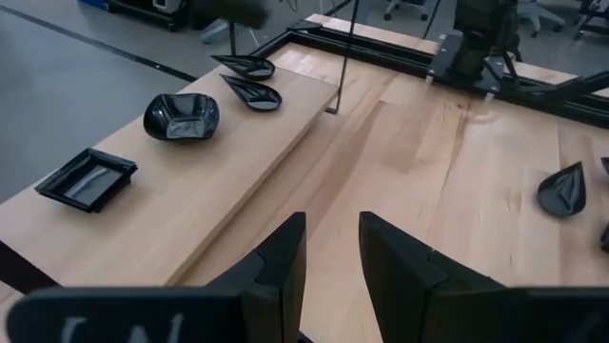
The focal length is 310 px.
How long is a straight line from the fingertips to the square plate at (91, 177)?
Around 11.8 inches, I'd say.
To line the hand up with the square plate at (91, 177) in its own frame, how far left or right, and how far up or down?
Go 8.9 inches left and 2.0 inches down.
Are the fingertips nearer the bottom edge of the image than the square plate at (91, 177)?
Yes.
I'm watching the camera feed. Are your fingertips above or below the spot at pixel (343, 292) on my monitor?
The fingertips appear above the spot at pixel (343, 292) in the picture.
